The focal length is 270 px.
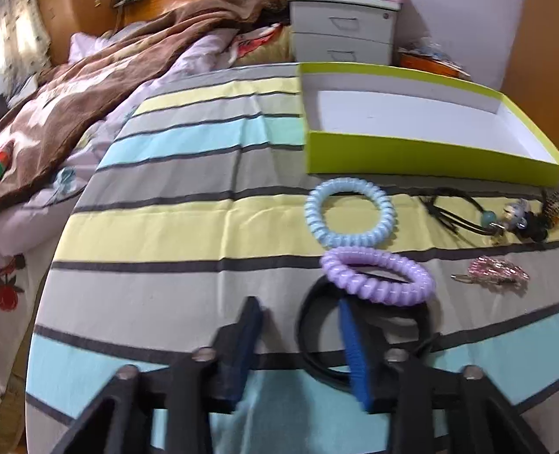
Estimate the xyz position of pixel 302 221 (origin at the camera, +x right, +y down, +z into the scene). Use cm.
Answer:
(1.3, -0.3, 15.5)

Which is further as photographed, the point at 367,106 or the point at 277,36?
the point at 277,36

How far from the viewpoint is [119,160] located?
21.4cm

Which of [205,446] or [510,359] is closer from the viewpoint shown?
[205,446]

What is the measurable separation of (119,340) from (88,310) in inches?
1.34

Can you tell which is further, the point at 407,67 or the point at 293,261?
the point at 407,67

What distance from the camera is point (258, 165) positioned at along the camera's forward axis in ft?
0.62

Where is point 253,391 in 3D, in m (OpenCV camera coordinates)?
(-0.013, 0.072, 0.101)

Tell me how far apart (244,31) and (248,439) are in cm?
109.3

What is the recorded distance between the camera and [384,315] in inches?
4.61

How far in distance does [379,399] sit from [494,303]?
0.364 ft

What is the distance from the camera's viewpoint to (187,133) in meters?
0.23

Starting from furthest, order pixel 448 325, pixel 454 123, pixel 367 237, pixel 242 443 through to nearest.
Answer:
pixel 454 123 → pixel 367 237 → pixel 448 325 → pixel 242 443

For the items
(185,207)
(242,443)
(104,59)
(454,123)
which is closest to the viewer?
(242,443)

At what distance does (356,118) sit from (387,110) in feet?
0.14

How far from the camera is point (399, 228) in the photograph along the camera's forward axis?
0.486ft

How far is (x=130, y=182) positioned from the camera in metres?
0.19

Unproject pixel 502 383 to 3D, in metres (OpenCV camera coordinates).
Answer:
(0.114, 0.081, 0.083)

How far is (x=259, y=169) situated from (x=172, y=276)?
0.09m

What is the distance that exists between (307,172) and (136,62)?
34.04 inches

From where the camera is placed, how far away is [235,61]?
27.54 inches

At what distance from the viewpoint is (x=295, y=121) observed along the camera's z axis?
222 mm

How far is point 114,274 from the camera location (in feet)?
0.46
